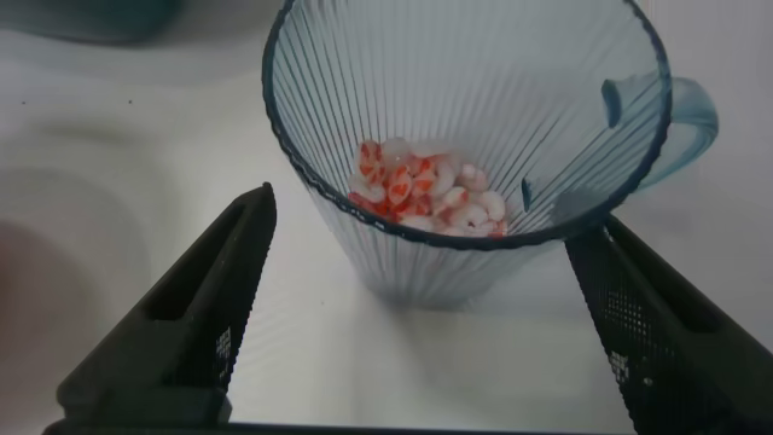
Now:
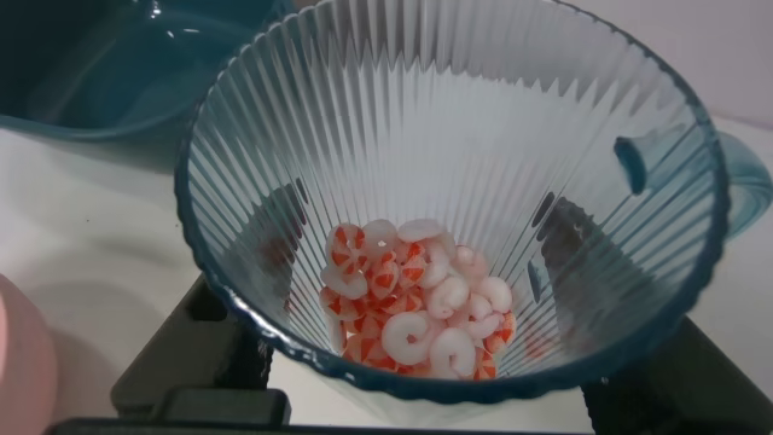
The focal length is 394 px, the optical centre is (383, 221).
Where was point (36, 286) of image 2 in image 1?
out of view
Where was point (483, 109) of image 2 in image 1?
out of view
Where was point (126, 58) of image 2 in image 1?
out of view
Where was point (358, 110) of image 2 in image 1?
out of view
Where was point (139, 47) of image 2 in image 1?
out of view
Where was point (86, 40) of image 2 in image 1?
out of view
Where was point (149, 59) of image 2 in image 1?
out of view
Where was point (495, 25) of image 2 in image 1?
out of view
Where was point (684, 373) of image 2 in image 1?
on the gripper
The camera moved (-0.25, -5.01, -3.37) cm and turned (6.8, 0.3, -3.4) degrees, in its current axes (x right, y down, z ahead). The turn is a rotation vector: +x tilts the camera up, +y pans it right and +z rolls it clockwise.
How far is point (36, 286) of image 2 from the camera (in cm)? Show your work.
In image 1: out of view, so can't triangulate
Estimated depth ≈ 22.7 cm
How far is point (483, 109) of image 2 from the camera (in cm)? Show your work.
In image 1: out of view, so can't triangulate
Estimated depth ≈ 13.6 cm
